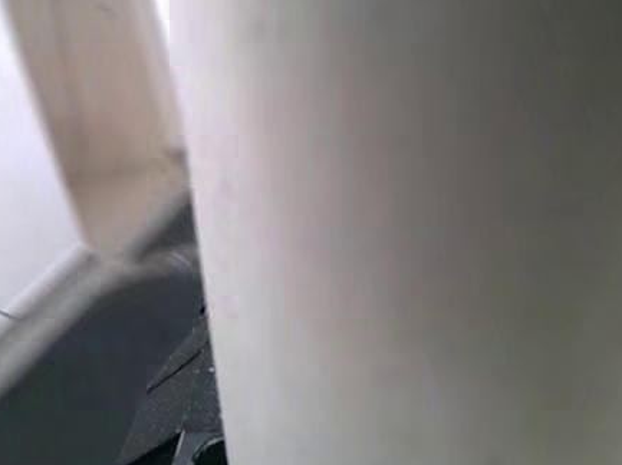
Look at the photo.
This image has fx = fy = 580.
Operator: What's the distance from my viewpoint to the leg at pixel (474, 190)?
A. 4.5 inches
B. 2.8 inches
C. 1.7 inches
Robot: C
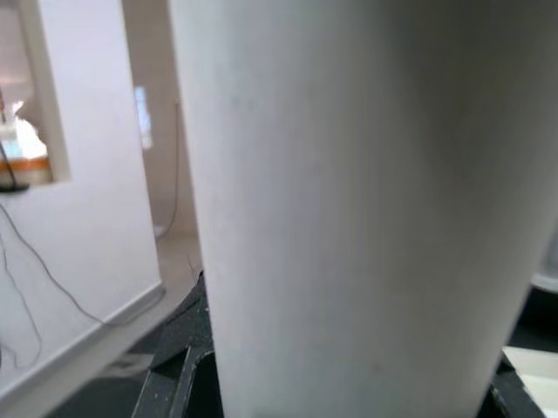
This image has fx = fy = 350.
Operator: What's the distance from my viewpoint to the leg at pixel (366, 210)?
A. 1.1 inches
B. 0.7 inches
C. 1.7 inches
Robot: C
